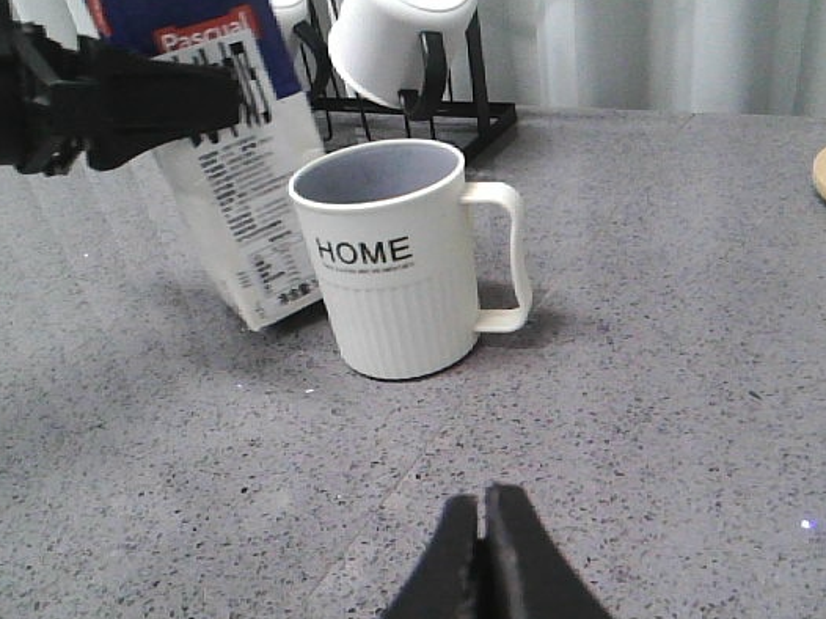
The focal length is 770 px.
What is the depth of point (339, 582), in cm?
27.9
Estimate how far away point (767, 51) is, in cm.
62.7
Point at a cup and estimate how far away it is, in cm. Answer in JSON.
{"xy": [385, 205], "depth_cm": 31.9}
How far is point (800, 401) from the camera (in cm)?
32.9
